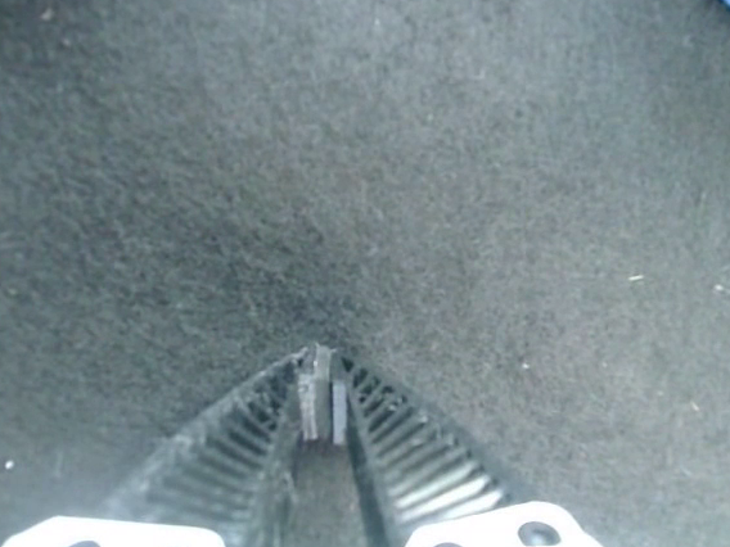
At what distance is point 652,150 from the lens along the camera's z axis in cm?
13.5

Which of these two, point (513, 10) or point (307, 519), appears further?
point (307, 519)

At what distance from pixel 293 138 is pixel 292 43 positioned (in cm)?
2.0

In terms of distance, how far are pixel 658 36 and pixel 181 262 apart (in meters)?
0.11

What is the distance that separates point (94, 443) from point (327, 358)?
56 mm

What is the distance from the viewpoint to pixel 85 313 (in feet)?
0.42

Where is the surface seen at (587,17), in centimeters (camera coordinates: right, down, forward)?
(4.2, -4.9, 11.1)

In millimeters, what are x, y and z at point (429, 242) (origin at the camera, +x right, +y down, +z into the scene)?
(13, -6, 117)

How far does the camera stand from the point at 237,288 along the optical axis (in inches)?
5.11

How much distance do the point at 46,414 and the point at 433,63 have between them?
11.2 centimetres

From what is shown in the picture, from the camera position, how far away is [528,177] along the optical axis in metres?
0.13

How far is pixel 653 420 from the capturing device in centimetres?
12.9

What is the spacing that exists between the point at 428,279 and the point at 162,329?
0.198 feet

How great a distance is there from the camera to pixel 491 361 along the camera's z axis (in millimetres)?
121

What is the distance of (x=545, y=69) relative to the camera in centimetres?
12.0

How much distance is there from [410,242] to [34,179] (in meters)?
0.08

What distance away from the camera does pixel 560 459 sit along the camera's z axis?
128 mm

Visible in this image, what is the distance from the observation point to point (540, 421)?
0.13m

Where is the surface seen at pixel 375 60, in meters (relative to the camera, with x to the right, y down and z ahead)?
(0.002, -0.040, 0.110)
